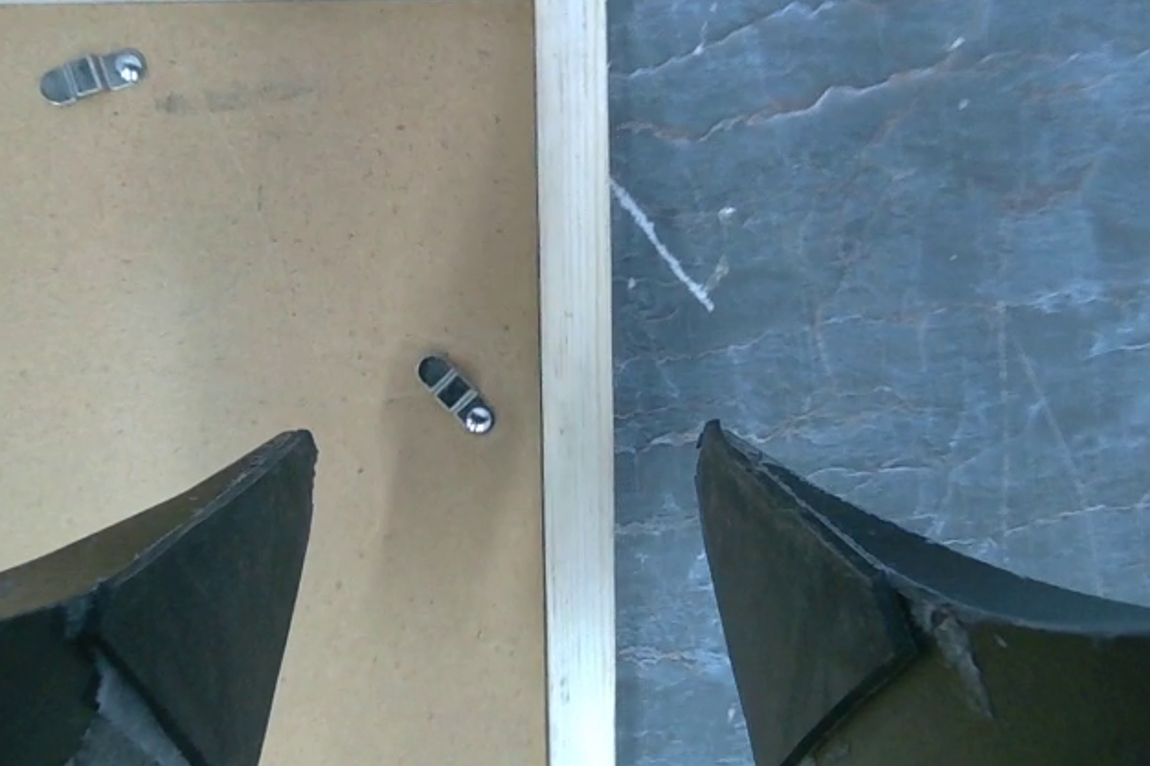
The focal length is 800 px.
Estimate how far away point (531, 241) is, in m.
0.190
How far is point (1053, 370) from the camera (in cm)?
20.3
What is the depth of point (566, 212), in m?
0.185
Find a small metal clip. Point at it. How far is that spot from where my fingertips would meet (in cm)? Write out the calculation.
Where the fingertips would meet: pixel (503, 446), depth ≈ 15.0 cm
Small metal clip: pixel (90, 74), depth ≈ 17.7 cm
Forward = object depth - fingertip depth = 17.7 - 15.0 = 2.7 cm
Right of the fingertips ≈ -9.3 cm
Down from the fingertips ≈ -8.0 cm
Total distance = √(forward² + right² + down²) = √(2.7² + (-9.3)² + (-8.0)²) = 12.6 cm
